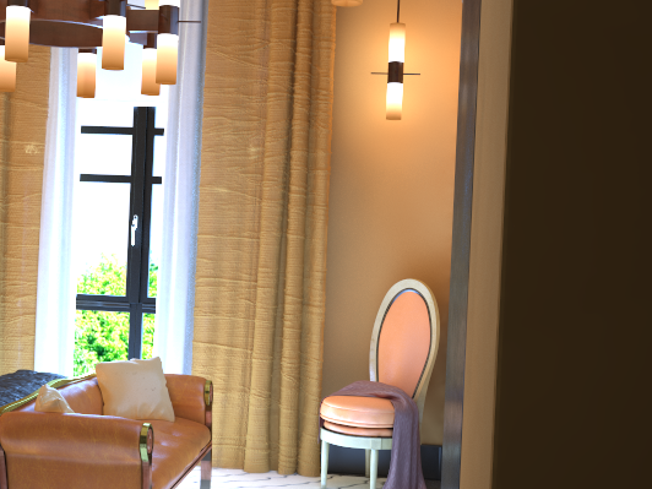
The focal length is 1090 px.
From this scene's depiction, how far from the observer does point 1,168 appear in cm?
625

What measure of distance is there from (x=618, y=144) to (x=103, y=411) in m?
4.12

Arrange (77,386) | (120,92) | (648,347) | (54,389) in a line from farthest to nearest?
(120,92)
(77,386)
(54,389)
(648,347)

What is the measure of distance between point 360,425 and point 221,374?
102 cm

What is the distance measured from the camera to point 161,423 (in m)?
5.20

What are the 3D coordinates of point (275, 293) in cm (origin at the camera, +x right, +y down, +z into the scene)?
(-29, 28, 615)

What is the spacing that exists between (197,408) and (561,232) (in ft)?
13.8

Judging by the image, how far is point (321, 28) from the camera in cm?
617

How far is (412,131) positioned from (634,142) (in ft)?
15.9

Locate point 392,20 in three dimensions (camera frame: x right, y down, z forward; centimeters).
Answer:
(38, -130, 633)

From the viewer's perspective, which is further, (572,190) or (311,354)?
(311,354)

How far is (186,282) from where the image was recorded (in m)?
6.23

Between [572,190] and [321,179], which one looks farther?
[321,179]

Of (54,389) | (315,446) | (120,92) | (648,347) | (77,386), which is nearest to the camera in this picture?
(648,347)

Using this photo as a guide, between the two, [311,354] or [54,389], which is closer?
[54,389]

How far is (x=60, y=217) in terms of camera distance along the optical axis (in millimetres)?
6341

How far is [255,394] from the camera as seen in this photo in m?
6.13

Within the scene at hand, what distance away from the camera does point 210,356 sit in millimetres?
6236

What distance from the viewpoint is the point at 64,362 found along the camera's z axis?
6335mm

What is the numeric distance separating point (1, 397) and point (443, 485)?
102 inches

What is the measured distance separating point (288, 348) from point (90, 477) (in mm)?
2181

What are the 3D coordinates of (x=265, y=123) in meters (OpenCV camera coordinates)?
(-0.35, -0.70, 6.23)

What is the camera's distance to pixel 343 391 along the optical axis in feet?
19.4
